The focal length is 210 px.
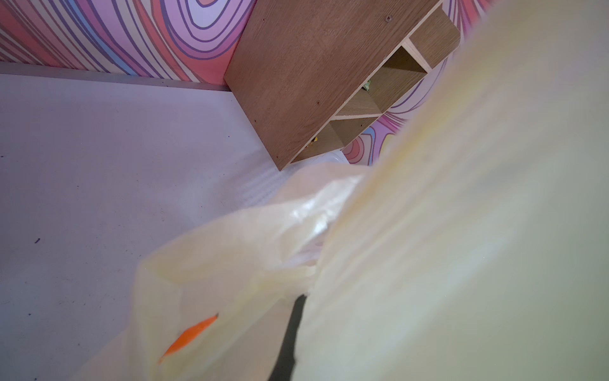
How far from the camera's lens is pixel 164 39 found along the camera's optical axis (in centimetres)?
38.0

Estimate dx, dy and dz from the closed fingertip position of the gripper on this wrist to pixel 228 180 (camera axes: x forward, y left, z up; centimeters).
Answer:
(30.0, 14.4, 6.3)

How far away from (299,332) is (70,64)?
49.7 cm

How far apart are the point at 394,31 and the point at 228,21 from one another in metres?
0.323

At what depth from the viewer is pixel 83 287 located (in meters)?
0.220

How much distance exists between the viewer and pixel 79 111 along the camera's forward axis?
29.6 centimetres

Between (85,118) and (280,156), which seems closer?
(85,118)

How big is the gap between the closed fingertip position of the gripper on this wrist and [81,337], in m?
0.255

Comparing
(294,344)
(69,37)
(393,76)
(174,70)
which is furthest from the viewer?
(393,76)

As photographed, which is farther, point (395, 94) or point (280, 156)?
point (395, 94)

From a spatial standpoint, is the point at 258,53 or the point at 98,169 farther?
the point at 258,53

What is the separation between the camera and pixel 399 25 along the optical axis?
0.967ft

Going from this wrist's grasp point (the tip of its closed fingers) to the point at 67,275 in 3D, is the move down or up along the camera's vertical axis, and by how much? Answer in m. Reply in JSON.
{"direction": "down", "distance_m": 0.033}

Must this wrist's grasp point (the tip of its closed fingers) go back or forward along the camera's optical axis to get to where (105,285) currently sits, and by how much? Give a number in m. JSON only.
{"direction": "forward", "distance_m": 0.136}

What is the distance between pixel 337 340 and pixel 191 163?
1.158 ft

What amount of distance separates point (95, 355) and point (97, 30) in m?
0.401

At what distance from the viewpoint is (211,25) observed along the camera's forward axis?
410 mm

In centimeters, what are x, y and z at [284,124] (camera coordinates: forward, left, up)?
(45.1, 4.5, 12.4)

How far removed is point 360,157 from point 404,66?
0.961ft

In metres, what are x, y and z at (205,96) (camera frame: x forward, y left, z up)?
(0.459, 0.218, 0.183)

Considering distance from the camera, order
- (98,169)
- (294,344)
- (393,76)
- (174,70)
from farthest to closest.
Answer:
(393,76) > (174,70) > (98,169) > (294,344)

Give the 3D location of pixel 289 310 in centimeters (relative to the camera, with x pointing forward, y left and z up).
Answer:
(18.9, 1.5, -10.2)

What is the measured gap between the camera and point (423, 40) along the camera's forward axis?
0.528 meters

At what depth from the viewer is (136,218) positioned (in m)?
0.277

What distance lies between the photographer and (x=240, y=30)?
454 millimetres

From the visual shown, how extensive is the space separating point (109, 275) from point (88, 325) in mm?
45

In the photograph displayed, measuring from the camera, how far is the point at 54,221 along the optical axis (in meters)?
0.230
